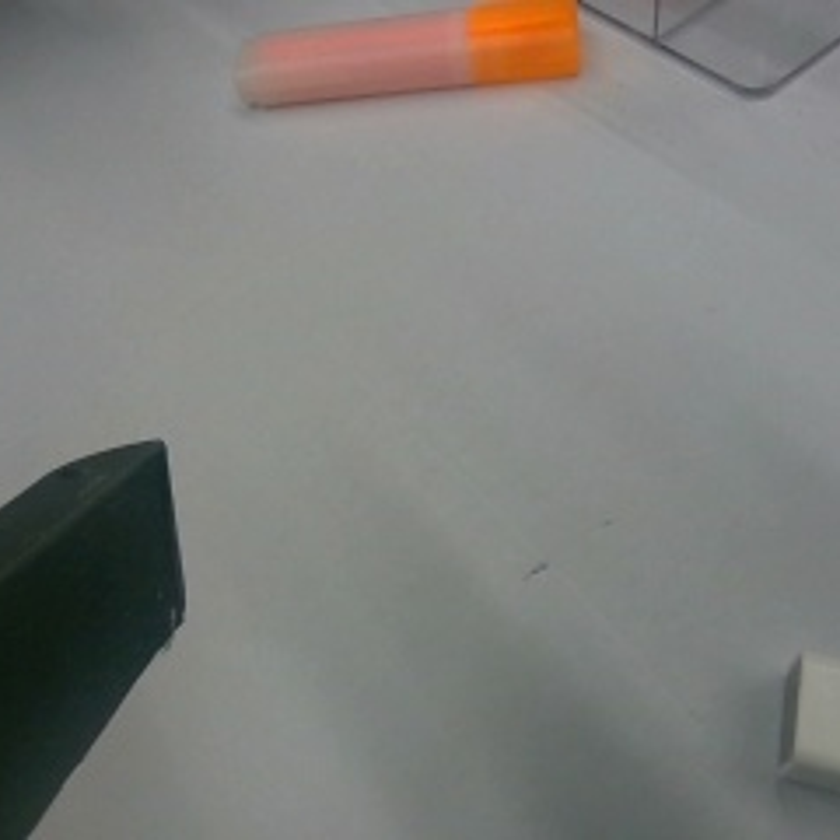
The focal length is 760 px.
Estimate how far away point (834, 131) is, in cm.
22.0
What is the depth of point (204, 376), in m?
0.21
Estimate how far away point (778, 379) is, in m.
0.18
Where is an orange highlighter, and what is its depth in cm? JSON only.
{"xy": [502, 43], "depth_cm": 24.0}
